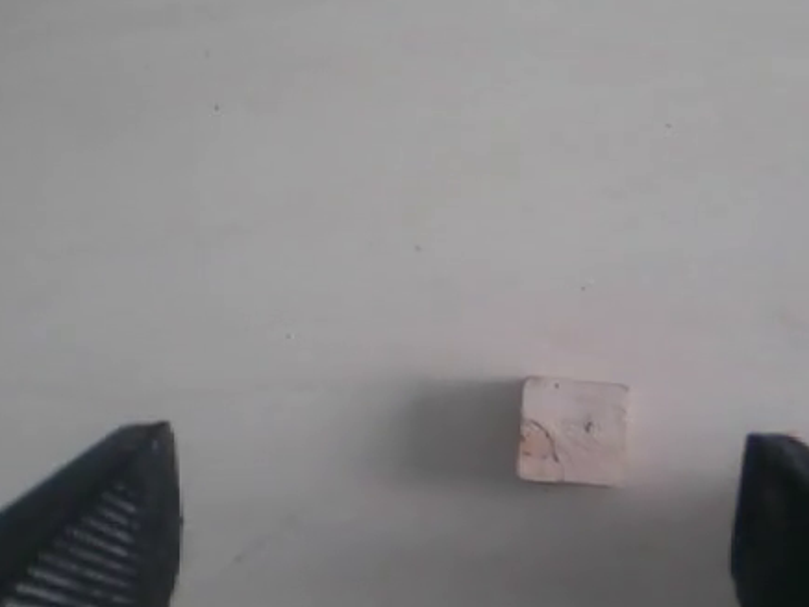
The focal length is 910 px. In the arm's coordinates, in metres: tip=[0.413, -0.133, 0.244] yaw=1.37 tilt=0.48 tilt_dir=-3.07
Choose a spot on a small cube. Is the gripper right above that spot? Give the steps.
Small cube: pixel (574, 432)
Going straight down, the gripper lands at: (545, 396)
Gap right in the picture: about 0.011 m
Gap up in the picture: about -0.013 m
Picture right, in the arm's axes = (cos(yaw), sin(yaw)) = (cos(1.37), sin(1.37)) = (0.199, 0.980)
Picture up, in the arm's axes = (-sin(yaw), cos(yaw)) = (-0.980, 0.199)
Move = gap right * picture right + gap up * picture up = 0.011 * (0.199, 0.980) + (-0.013) * (-0.980, 0.199) = (0.015, 0.008) m
Target = tip + move = (0.413, -0.133) + (0.015, 0.008) = (0.428, -0.125) m
Distance to move = sqrt(0.015^2 + 0.008^2) = 0.017 m
Lined up (within 0.02 m)? 0.017 < 0.02, so yes
